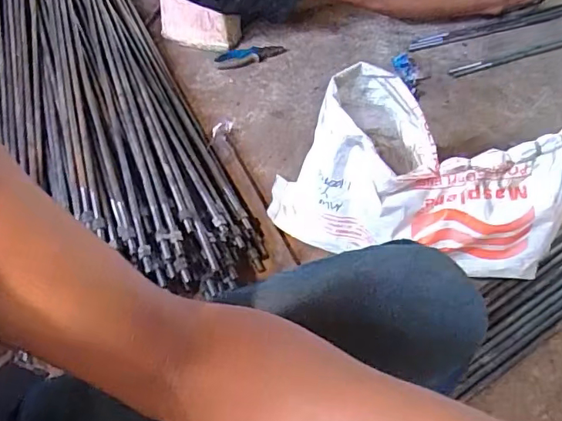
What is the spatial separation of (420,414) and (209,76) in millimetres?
1103

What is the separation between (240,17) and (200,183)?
1.768ft

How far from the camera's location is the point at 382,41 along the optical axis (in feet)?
4.277

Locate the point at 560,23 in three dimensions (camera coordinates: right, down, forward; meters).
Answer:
(0.738, -0.496, 1.302)

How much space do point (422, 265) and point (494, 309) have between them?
500 mm

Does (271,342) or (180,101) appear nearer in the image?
(271,342)

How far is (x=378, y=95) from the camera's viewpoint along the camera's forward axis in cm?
81.4

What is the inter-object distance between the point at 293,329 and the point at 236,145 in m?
0.784

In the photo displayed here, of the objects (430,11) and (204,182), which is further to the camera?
(430,11)

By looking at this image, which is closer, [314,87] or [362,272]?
[362,272]

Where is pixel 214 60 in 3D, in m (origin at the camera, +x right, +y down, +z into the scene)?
(-0.168, -0.381, 1.254)

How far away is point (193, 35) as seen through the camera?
49.53 inches

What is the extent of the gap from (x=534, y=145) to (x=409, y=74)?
53.2cm

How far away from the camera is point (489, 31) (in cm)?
128.8

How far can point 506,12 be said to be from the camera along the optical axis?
1281 mm

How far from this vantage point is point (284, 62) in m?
1.240

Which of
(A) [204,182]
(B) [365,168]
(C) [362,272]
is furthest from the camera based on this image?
(A) [204,182]

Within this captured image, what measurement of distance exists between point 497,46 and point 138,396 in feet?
4.107

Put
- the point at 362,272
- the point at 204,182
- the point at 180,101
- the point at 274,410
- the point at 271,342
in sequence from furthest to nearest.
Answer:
1. the point at 180,101
2. the point at 204,182
3. the point at 362,272
4. the point at 271,342
5. the point at 274,410

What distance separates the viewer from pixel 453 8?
127.9 centimetres

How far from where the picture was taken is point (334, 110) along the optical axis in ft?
2.439

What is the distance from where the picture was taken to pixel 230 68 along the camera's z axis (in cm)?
122.9

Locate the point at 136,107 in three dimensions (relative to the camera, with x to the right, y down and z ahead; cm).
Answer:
(-28.9, -20.8, 100.0)
